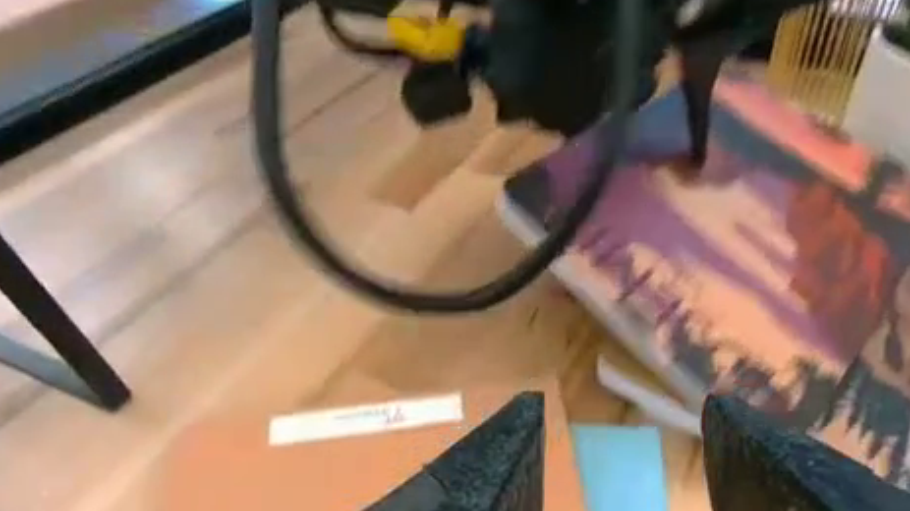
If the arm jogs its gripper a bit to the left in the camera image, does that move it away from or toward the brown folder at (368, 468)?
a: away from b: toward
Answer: b
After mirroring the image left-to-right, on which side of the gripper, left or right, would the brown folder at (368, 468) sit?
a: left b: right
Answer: b
